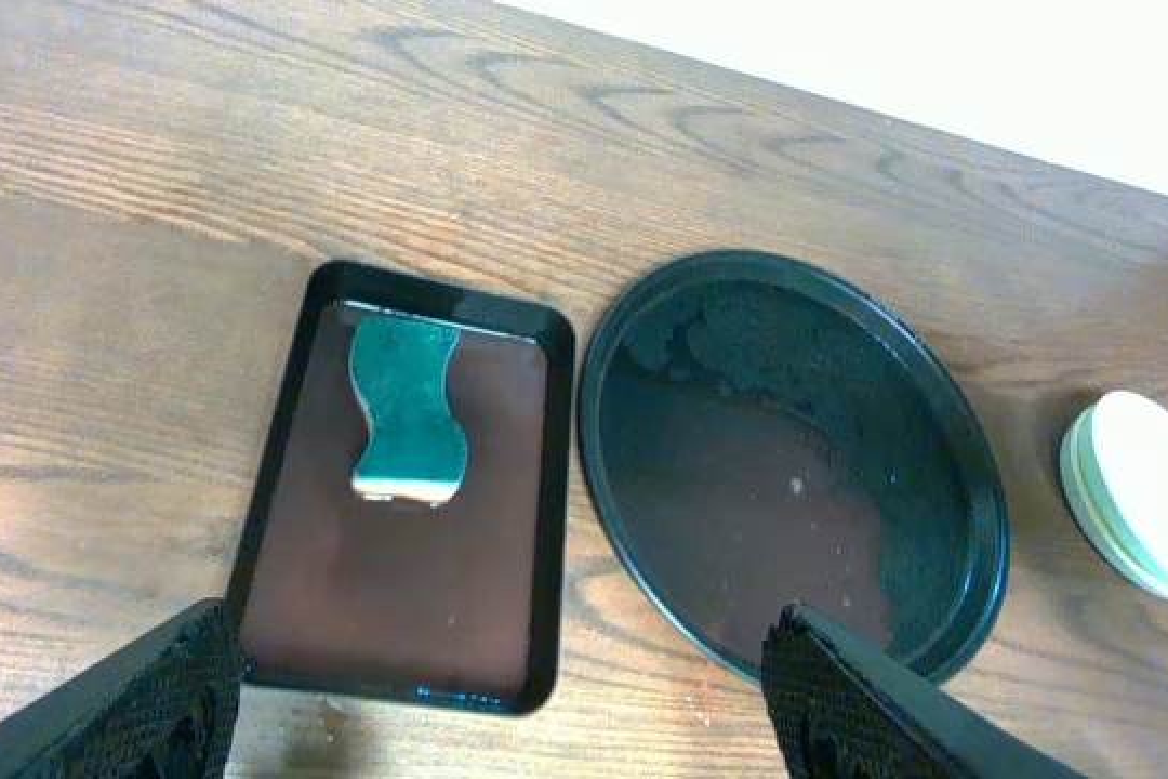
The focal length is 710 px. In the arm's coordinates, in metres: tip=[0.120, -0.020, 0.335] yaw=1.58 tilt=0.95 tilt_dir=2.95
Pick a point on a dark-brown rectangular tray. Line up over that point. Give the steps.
Dark-brown rectangular tray: at (414, 585)
Where the gripper would land: (339, 716)
Error right in the image ≈ 0.038 m
Error up in the image ≈ 0.075 m
Image right, in the arm's axes = (cos(yaw), sin(yaw)) = (cos(1.58), sin(1.58)) = (-0.009, 1.000)
Image up, in the arm's axes = (-sin(yaw), cos(yaw)) = (-1.000, -0.009)
Move = error right · image right + error up · image up = 0.038 · (-0.009, 1.000) + 0.075 · (-1.000, -0.009) = (-0.075, 0.037) m
Goal = tip + move = (0.120, -0.020) + (-0.075, 0.037) = (0.045, 0.017) m
Distance to move = √((-0.075)² + 0.037²) = 0.084 m
Lined up before the move (within 0.02 m)? 0.084 ≥ 0.02, so no
